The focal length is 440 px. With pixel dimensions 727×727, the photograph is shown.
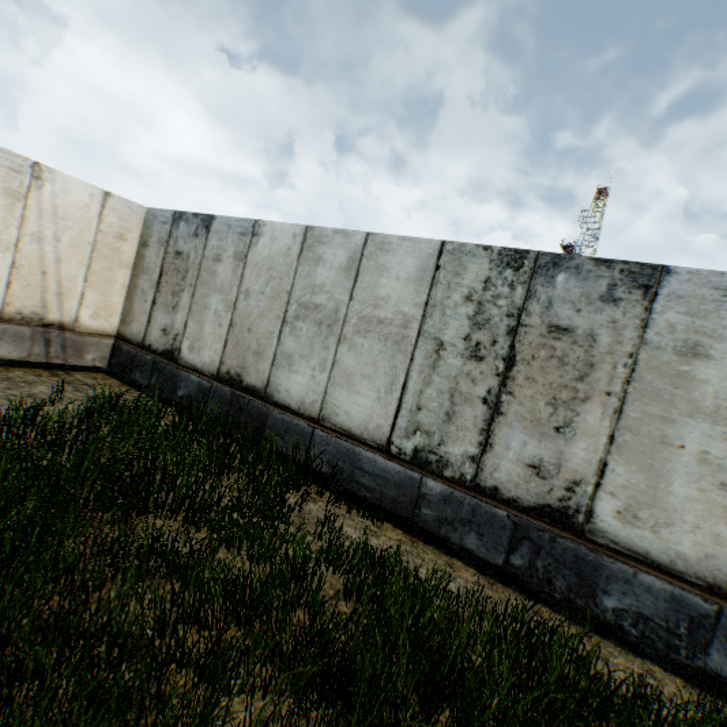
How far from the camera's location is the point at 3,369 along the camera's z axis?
8012 millimetres

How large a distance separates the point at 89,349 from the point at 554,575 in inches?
372

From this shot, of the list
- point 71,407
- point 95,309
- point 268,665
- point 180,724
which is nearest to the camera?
point 180,724

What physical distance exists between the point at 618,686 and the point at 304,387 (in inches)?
194

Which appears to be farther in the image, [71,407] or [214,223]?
[214,223]

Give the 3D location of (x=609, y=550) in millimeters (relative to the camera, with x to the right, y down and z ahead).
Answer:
(2513, 1906, 4472)

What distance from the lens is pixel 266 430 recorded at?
651 cm

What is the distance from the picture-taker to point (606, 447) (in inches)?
180

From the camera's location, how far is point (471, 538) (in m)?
5.18

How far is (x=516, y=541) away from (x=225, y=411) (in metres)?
5.03

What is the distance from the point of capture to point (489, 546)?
16.6 feet

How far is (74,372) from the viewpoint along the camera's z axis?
9160 millimetres

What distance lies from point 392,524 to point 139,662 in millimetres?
3750

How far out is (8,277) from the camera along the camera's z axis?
7854 millimetres

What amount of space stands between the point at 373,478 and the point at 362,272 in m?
2.92

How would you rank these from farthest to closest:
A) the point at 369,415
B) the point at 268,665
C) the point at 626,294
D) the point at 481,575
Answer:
the point at 369,415 → the point at 481,575 → the point at 626,294 → the point at 268,665

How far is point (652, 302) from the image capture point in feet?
14.6

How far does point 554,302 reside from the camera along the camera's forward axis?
195 inches

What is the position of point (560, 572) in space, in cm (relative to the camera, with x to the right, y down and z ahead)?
(209, 221, 466)

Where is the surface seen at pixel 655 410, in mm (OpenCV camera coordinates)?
(2930, 466, 4365)

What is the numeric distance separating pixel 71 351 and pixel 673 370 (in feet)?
33.6

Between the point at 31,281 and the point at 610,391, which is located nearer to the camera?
the point at 610,391
